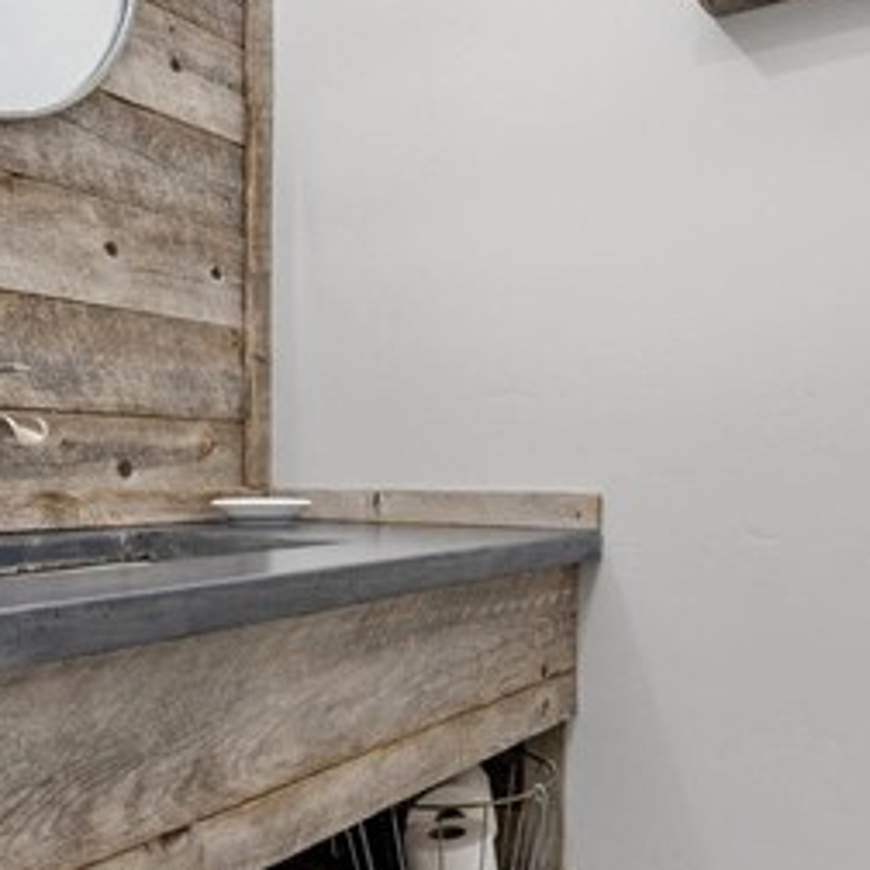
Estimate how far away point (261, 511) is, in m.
1.53
